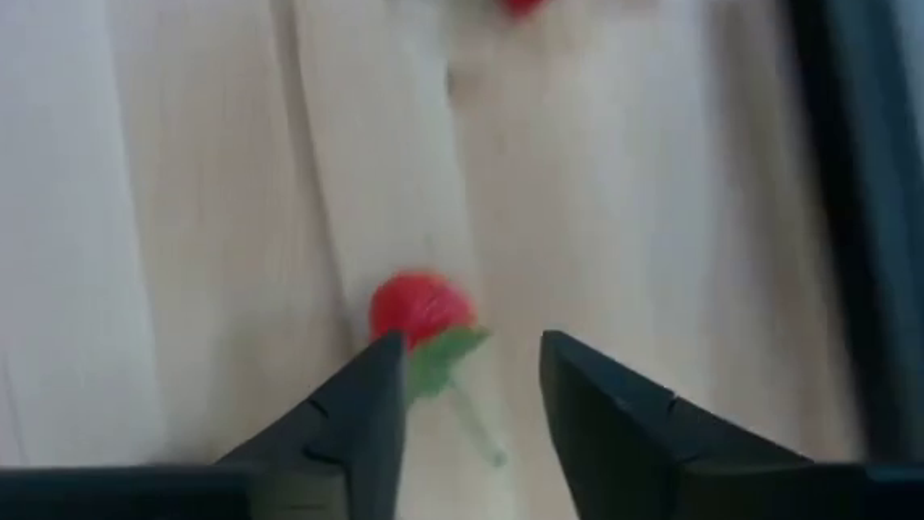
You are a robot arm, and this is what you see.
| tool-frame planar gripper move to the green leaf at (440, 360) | Left: 1.0 centimeters, then down: 1.7 centimeters |
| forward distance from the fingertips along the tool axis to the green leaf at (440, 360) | 2.4 centimeters |
